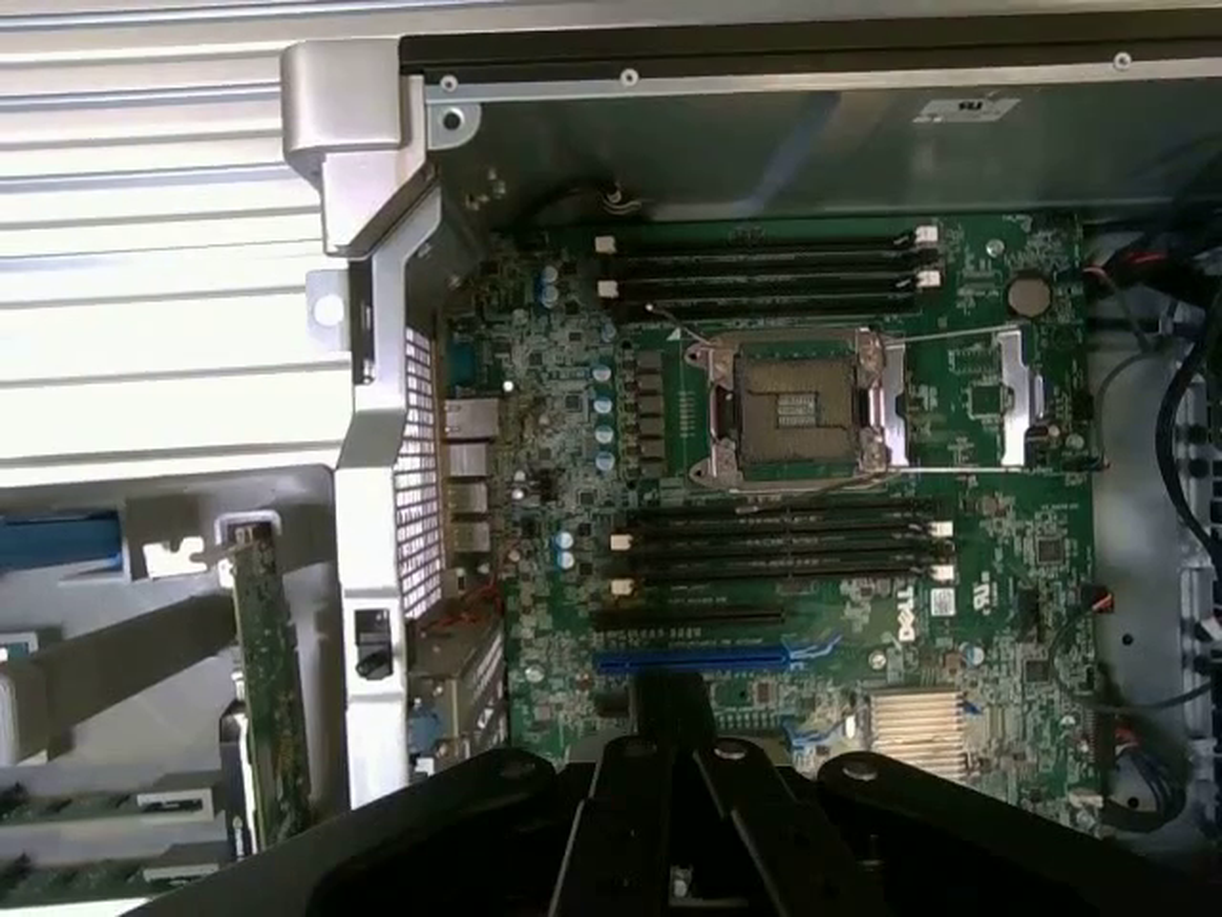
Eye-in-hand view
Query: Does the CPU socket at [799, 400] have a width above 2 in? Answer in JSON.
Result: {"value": true}
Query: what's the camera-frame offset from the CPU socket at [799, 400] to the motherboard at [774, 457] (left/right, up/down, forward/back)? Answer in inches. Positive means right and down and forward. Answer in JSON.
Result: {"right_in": -0.5, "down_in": 1.1, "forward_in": 0.0}
